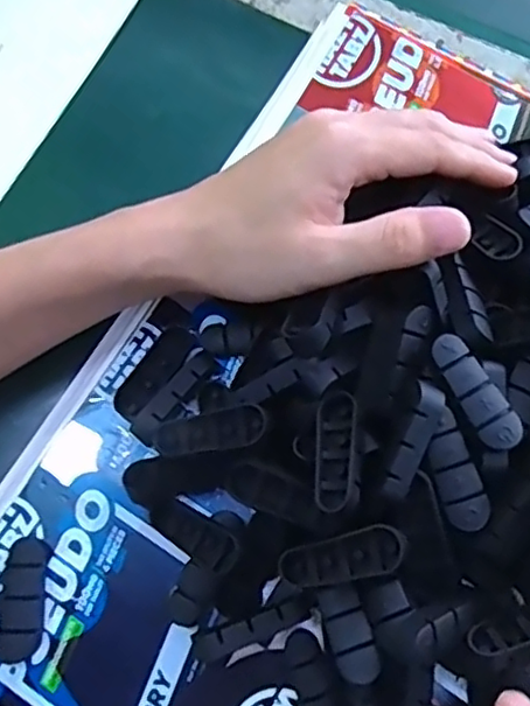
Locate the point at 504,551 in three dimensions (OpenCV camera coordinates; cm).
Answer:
(9.0, 7.4, 26.3)

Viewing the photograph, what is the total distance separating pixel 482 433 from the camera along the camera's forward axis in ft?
0.853

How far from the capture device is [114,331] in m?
0.336

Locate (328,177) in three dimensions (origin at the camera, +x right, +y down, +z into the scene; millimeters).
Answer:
(25, -70, 273)

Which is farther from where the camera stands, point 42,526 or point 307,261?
point 42,526

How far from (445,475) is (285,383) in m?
0.073

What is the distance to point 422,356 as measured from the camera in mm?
281

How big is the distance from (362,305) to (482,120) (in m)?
0.130

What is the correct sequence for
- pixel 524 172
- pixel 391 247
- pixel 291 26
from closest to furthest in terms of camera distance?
1. pixel 391 247
2. pixel 524 172
3. pixel 291 26

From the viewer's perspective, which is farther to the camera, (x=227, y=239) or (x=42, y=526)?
(x=42, y=526)

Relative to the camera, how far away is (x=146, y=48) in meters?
0.385

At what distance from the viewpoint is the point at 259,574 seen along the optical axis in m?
0.285

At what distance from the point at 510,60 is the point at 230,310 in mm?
206

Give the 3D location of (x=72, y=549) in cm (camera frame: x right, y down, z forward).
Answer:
(-8.3, 8.5, 30.8)

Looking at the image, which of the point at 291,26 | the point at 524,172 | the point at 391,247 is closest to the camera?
the point at 391,247

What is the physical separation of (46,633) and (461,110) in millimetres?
309

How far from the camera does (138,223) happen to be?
0.287 metres

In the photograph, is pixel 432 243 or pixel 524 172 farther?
pixel 524 172

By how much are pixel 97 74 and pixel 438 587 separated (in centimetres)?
31.2

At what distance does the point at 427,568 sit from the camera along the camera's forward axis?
0.265 meters

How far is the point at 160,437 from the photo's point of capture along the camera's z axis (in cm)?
29.3

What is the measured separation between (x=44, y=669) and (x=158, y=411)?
0.377 ft

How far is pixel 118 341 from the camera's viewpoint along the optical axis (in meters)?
0.332
